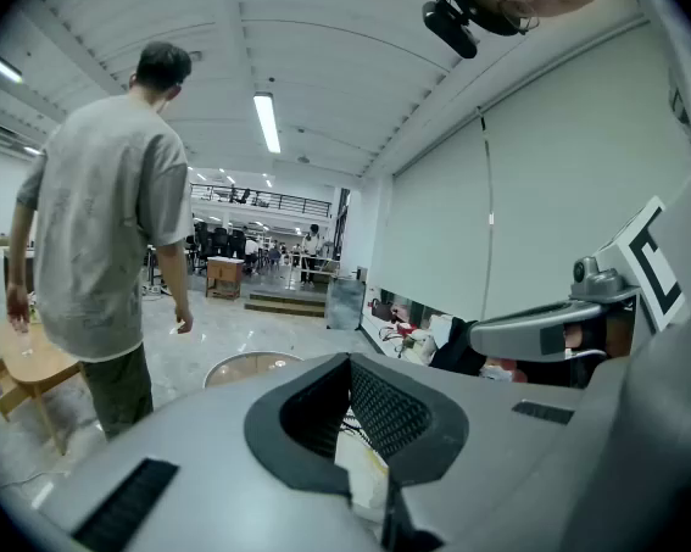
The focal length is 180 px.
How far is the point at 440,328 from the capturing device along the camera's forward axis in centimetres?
122.5

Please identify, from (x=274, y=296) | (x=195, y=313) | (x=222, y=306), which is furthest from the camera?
(x=274, y=296)

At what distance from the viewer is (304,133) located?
2.212 metres

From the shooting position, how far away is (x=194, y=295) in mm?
2839

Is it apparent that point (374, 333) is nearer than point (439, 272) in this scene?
No

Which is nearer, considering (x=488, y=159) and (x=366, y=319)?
(x=488, y=159)

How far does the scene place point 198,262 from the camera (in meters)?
3.550

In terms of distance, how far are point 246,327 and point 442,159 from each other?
10.062 ft

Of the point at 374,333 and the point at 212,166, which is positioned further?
the point at 212,166

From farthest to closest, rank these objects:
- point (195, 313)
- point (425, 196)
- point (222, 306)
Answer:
point (222, 306)
point (195, 313)
point (425, 196)

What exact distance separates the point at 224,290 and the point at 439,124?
4.128 meters

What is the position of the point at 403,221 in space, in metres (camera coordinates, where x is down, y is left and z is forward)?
(-0.702, -0.756, 2.243)

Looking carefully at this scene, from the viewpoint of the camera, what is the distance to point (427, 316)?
187.7cm

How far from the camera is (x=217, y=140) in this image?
228.8 centimetres

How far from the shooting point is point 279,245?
4679mm

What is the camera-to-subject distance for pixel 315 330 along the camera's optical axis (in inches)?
101.32

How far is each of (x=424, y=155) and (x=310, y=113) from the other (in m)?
1.520

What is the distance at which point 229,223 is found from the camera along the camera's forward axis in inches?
173.60

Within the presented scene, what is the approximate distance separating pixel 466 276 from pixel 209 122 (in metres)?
3.746

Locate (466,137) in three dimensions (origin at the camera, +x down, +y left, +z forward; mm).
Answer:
(-1251, -1112, 1233)

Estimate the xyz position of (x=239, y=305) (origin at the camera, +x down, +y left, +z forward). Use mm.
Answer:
(533, 1853, 2960)

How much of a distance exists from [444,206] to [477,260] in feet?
2.160

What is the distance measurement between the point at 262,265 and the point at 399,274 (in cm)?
367.7
